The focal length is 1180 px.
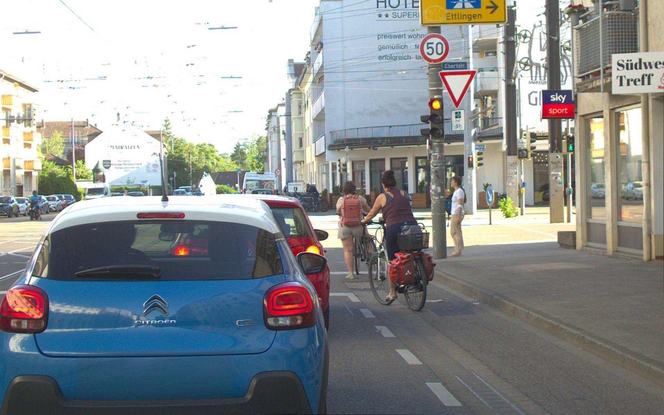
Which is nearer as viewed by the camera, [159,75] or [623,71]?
[623,71]

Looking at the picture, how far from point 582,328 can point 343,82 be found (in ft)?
207

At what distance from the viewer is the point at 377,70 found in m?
73.9

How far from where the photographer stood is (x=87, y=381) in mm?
5514

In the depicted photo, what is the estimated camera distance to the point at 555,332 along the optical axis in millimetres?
12125

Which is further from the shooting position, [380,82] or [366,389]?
[380,82]

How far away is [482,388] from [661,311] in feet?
13.3

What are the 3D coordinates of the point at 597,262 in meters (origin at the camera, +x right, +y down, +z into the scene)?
(4.51, 0.99, 19.96)

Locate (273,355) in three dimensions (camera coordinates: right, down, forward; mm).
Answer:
(-269, 721, 5642)

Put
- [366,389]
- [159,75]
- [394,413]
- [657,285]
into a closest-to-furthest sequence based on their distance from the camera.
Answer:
[394,413] → [366,389] → [657,285] → [159,75]

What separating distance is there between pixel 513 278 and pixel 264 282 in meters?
12.1

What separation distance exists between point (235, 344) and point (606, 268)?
13545 mm

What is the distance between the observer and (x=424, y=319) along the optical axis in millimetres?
14136

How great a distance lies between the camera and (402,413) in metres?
8.15

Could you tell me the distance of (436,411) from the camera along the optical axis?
27.3ft

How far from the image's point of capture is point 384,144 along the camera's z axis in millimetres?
68684

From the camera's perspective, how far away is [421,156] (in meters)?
70.4

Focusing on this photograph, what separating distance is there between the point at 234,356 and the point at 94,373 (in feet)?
2.16

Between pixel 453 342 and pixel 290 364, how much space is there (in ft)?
21.5

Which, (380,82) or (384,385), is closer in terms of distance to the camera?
(384,385)

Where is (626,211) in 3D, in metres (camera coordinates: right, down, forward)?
(5.27, 0.14, 21.07)

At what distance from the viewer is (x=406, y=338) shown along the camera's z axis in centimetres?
1250

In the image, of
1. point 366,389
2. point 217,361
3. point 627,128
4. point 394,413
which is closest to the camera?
point 217,361
